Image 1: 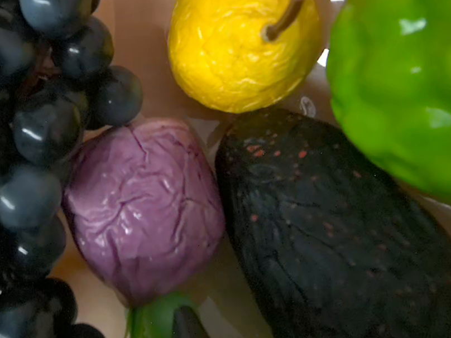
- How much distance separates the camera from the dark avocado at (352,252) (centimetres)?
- 10.9cm
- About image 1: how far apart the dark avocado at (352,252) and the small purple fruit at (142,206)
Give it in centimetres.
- 5.3cm
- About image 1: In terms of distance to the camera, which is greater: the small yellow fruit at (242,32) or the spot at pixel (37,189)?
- the small yellow fruit at (242,32)
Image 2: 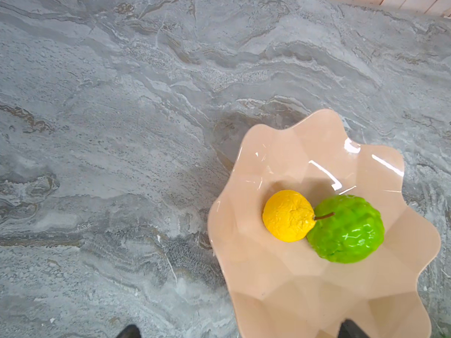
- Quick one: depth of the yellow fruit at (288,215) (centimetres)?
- 24.2cm
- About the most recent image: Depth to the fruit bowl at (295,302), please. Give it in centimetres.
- 25.3cm
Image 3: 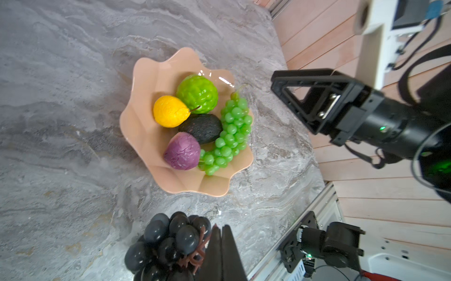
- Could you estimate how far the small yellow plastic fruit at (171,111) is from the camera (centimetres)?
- 25.7cm
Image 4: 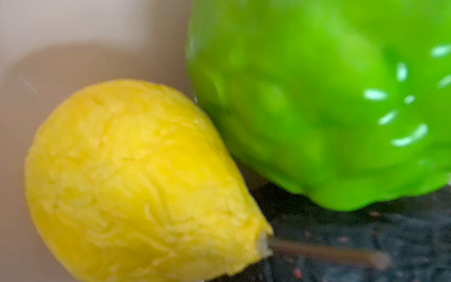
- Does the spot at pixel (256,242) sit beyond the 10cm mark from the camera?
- no
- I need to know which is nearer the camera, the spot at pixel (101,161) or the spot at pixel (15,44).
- the spot at pixel (101,161)
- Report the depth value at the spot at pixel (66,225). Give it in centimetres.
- 7.4cm
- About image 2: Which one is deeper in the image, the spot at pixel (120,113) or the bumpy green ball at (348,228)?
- the spot at pixel (120,113)
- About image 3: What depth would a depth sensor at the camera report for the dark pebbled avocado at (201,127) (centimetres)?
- 28.8cm
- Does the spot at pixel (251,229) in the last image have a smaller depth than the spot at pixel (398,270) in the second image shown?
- yes
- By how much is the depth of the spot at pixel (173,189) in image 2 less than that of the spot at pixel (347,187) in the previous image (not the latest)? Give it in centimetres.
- 35.2cm
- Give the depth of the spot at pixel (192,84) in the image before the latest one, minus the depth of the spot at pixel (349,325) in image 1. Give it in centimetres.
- 16.5cm
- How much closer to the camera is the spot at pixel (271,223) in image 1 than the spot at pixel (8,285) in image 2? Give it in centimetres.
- 11.3cm
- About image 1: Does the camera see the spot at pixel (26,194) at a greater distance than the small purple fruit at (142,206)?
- no
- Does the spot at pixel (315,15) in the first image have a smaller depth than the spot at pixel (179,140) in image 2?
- yes
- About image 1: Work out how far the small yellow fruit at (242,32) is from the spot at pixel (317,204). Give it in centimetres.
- 4.8cm
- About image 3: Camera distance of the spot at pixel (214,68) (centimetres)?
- 40.9cm
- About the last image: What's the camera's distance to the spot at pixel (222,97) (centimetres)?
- 8.0cm
